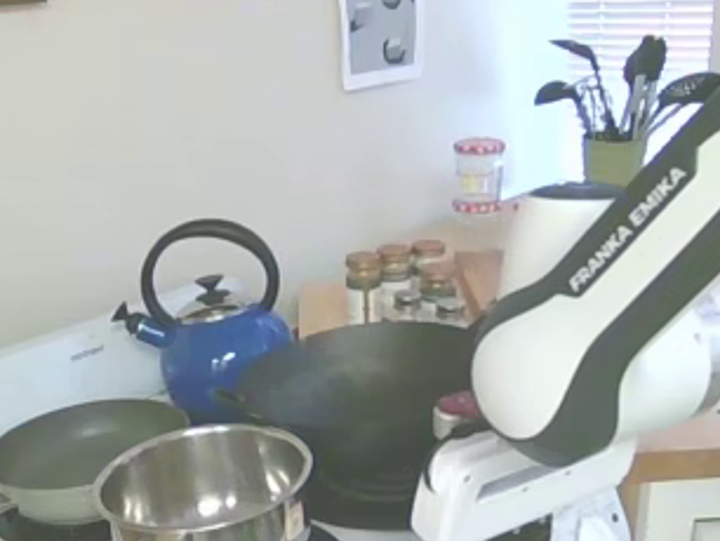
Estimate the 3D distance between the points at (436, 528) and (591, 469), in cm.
14.7
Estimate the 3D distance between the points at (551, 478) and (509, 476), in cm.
4.5
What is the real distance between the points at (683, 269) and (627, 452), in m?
0.33
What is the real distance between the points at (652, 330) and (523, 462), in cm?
22.6
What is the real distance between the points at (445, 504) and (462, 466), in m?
0.03
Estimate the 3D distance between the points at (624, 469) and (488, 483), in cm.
14.9
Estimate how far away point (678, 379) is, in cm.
50.9
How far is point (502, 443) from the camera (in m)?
0.65
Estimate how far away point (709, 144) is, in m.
0.41
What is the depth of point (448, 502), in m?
0.63
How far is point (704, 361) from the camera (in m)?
0.52
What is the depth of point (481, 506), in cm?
65.2
